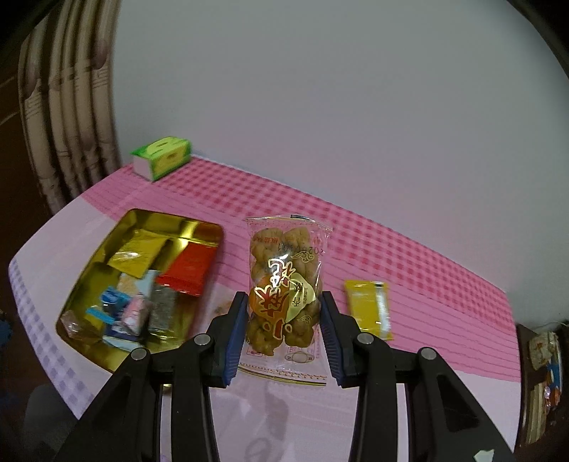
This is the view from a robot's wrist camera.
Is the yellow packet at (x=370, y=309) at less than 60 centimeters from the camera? yes
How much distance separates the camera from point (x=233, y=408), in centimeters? That's 18.6 centimeters.
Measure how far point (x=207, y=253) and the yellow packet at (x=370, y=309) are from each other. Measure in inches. Around 9.7 inches.
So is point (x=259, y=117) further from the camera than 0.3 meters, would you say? yes
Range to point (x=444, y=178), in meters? It's roughly 0.349 meters from the lens.
